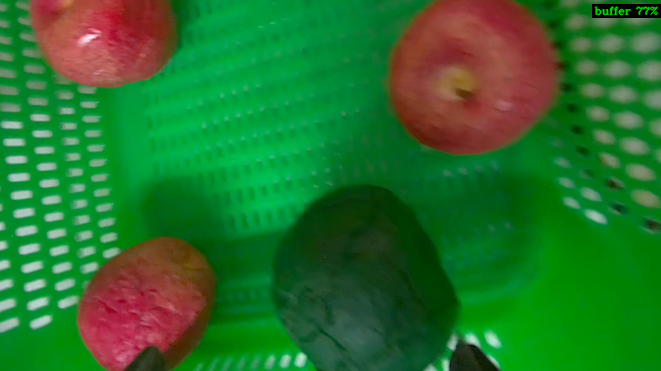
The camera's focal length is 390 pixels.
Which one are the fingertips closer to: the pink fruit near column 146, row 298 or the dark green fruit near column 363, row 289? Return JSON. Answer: {"estimate": "dark green fruit"}
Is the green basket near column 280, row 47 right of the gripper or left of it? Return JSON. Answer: {"estimate": "left"}
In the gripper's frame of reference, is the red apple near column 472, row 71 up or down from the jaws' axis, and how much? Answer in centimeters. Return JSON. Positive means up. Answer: {"up_cm": 5.0}
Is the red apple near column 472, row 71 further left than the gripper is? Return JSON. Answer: {"estimate": false}
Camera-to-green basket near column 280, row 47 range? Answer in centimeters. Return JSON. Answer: {"estimate_cm": 19.7}
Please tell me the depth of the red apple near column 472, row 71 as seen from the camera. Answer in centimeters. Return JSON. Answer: {"estimate_cm": 12.8}
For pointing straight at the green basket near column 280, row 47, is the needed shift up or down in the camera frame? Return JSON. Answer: {"estimate": "up"}
